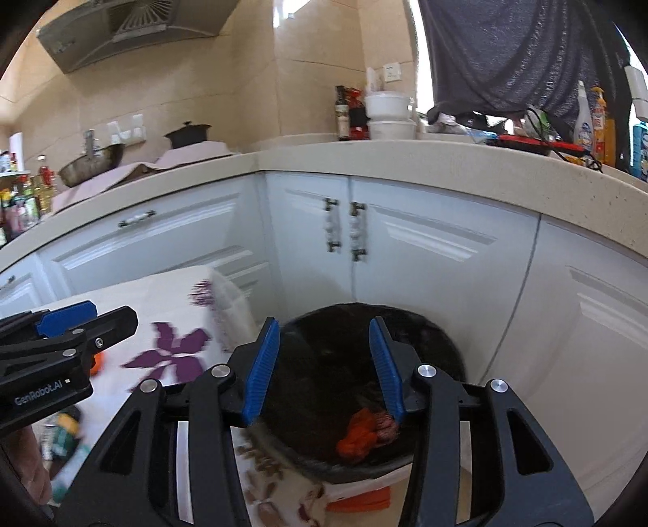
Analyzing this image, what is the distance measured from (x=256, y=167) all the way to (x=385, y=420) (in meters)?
0.730

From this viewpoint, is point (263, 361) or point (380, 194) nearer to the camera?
point (263, 361)

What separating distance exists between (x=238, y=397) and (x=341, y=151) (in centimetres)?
41.9

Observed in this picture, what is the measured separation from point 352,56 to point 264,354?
3.945 feet

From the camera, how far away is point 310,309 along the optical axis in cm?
79.4

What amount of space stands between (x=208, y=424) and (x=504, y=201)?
0.309 meters

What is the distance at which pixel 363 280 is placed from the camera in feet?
1.725

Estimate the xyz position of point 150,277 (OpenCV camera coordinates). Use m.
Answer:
(-0.329, 0.028, 0.385)

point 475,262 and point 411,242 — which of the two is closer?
point 475,262

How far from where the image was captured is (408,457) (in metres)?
0.165

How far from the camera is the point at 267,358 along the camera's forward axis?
9.7 cm

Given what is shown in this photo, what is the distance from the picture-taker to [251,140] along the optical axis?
1014 millimetres

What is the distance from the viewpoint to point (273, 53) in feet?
2.160

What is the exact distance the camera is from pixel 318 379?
0.369m

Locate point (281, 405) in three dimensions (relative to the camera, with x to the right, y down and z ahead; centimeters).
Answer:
(-6.0, 19.7, 30.0)

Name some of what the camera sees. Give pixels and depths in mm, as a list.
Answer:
- speckled beige countertop (405,162): 313 mm
- crumpled orange plastic bag (359,438): 288 mm
- black plastic bag (442,349): 308 mm

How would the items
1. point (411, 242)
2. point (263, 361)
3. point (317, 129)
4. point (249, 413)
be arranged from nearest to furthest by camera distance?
point (249, 413) < point (263, 361) < point (411, 242) < point (317, 129)

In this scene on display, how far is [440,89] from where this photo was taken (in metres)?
0.737
